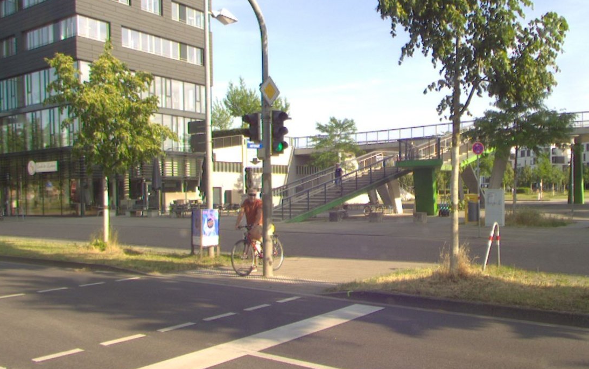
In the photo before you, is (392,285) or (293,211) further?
(293,211)

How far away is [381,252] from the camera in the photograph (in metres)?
15.1

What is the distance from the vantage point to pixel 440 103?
8.95 meters

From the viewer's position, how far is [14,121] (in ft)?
152

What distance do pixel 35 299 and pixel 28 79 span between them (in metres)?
41.6

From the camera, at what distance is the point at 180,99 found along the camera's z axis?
47272 millimetres

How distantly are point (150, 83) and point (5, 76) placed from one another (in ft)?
122

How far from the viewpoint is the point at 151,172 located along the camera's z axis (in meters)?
44.0

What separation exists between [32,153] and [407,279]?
41.1m

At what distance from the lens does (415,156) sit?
33588mm

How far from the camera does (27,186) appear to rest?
44.9m

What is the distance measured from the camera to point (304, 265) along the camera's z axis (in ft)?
41.2

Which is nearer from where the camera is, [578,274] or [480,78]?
[480,78]

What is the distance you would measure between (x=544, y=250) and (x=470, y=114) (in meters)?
7.64

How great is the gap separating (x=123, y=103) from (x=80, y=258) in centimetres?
378

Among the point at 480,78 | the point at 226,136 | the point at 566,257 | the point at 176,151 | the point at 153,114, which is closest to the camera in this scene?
the point at 480,78

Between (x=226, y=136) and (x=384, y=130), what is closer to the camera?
(x=384, y=130)

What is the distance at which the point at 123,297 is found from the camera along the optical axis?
8630 mm

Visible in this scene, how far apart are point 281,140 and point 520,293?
5.24 meters

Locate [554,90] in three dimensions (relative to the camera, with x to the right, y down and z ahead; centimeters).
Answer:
(445, -154, 867)

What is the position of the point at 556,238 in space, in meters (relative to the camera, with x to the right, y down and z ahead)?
(8.83, 1.73, 16.94)

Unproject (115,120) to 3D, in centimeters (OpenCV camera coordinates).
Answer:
(-451, -157, 1407)

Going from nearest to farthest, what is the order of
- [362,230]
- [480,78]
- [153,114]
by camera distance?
[480,78], [153,114], [362,230]
